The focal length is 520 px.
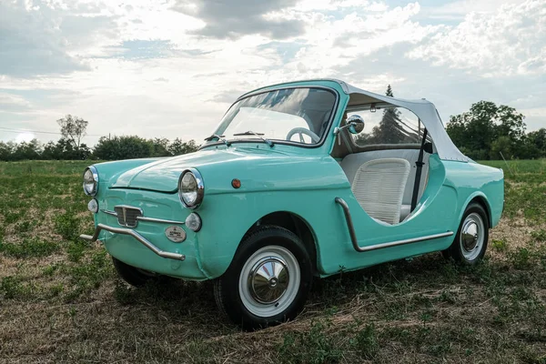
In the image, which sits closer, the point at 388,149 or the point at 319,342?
the point at 319,342

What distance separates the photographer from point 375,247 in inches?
174

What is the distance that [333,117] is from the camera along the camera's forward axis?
448 cm

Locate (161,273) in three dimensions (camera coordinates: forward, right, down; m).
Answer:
(3.78, -0.82, 0.67)

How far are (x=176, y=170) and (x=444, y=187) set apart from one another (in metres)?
2.87

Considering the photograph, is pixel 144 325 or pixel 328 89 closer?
pixel 144 325

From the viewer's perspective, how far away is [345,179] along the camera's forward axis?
4.23 meters

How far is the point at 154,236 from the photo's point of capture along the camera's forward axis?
3676 millimetres

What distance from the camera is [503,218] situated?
9.12m

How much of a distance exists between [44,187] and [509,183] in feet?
52.4

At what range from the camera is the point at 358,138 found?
585cm

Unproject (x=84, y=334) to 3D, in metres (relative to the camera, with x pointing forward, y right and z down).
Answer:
(3.72, -1.36, 1.10)

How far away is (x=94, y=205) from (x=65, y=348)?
52.0 inches

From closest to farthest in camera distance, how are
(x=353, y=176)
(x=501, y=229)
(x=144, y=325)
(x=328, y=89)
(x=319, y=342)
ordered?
(x=319, y=342)
(x=144, y=325)
(x=328, y=89)
(x=353, y=176)
(x=501, y=229)

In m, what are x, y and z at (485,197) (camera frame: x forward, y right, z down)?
(5.90, 2.43, 0.18)

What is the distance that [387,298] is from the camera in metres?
4.42

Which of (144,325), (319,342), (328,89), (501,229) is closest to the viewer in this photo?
(319,342)

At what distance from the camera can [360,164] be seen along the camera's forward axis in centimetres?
577

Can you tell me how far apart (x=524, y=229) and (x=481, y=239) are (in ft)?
8.41

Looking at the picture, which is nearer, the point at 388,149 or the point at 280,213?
the point at 280,213

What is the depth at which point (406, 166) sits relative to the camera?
5.47m

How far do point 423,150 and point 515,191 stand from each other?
955 centimetres

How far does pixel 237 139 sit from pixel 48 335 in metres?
2.22
